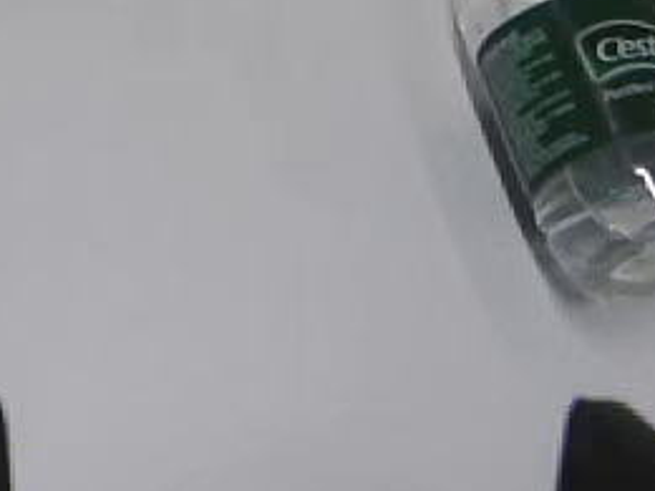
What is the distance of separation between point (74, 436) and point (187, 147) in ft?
0.33

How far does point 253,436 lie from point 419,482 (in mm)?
47

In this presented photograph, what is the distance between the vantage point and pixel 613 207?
34.6 cm

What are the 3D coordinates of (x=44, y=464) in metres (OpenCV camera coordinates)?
(-0.078, 0.060, 0.344)

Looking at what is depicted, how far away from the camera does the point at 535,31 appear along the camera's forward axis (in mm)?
370

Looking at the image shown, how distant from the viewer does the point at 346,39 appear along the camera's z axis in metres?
0.42

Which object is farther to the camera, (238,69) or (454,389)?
(238,69)

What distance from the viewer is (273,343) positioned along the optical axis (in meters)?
0.37

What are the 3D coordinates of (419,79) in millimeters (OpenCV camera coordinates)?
(31, -56, 416)

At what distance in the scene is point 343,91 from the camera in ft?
1.35

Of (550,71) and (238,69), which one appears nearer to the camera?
(550,71)

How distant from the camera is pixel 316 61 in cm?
41.7

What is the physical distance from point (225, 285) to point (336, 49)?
0.10 m

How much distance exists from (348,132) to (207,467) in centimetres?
12.1

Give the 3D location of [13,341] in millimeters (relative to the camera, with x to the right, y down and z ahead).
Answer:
(-92, 28, 361)

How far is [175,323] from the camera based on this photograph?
36.7cm

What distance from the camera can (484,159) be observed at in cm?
40.2

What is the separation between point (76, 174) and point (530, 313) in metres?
0.15

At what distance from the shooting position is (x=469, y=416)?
1.179ft

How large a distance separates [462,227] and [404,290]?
0.096 ft
